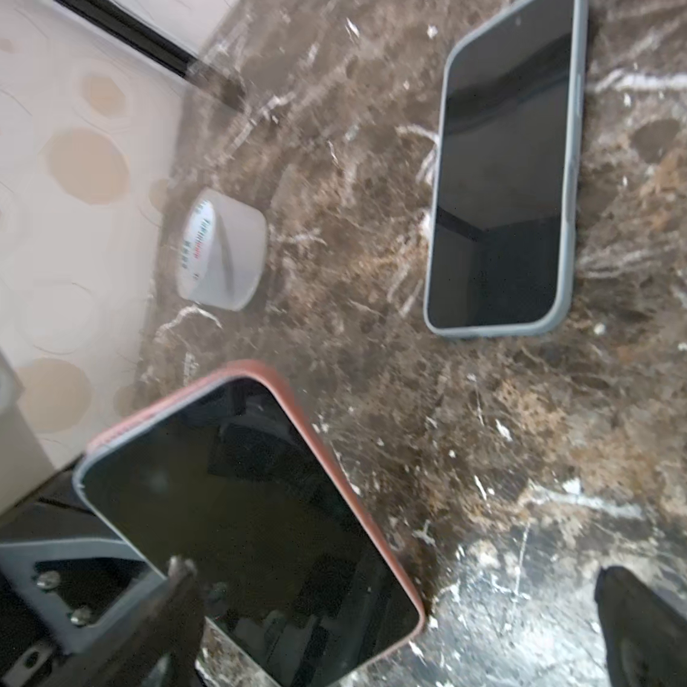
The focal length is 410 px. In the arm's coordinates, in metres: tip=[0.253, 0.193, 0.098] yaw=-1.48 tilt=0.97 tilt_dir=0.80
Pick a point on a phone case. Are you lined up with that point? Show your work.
Phone case: at (527, 328)
Where the gripper would land if it went straight down: (559, 539)
Gap right in the image ≈ -0.003 m
Gap up in the image ≈ 0.079 m
Image right, in the arm's axes = (cos(yaw), sin(yaw)) = (cos(-1.48), sin(-1.48)) = (0.091, -0.996)
Image up, in the arm's axes = (-sin(yaw), cos(yaw)) = (0.996, 0.091)
Move = gap right * image right + gap up * image up = -0.003 * (0.091, -0.996) + 0.079 * (0.996, 0.091) = (0.078, 0.010) m
Target = tip + move = (0.253, 0.193) + (0.078, 0.010) = (0.331, 0.203) m
Distance to move = sqrt(0.078^2 + 0.010^2) = 0.079 m
Lined up (within 0.02 m)? 0.079 >= 0.02, so no
